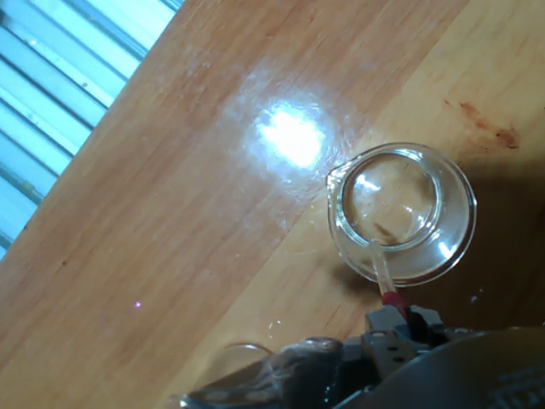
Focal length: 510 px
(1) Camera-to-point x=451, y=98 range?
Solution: ~36 cm
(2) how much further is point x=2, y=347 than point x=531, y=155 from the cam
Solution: ~7 cm
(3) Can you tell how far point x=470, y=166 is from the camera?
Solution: ~37 cm
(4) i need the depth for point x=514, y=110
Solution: ~36 cm
